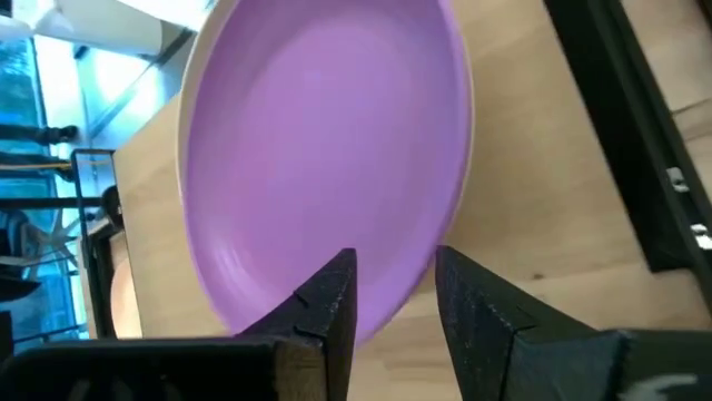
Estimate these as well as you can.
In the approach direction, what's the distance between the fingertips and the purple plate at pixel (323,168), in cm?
7.5 cm
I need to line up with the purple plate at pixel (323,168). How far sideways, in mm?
left: 30 mm
